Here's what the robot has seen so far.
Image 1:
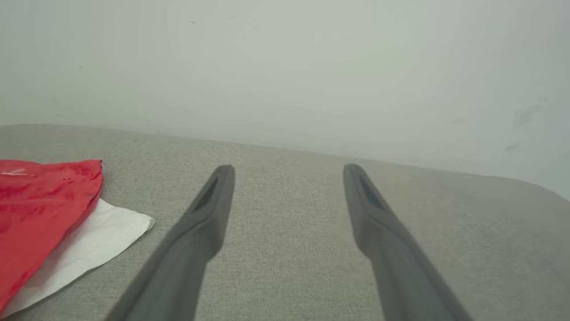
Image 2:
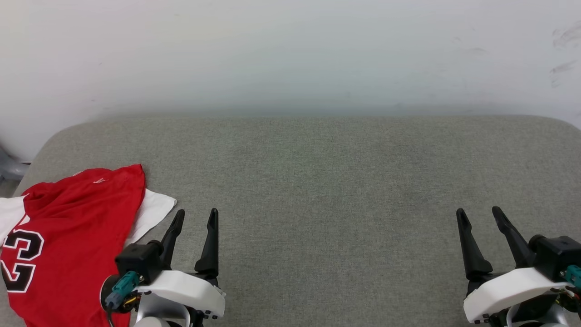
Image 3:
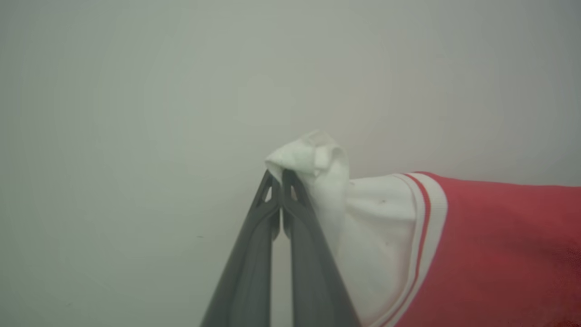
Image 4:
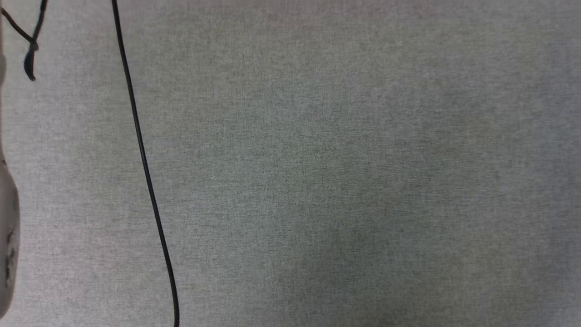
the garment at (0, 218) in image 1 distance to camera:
24.0 cm
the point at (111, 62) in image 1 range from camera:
55.3 cm
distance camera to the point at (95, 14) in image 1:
50.8 cm
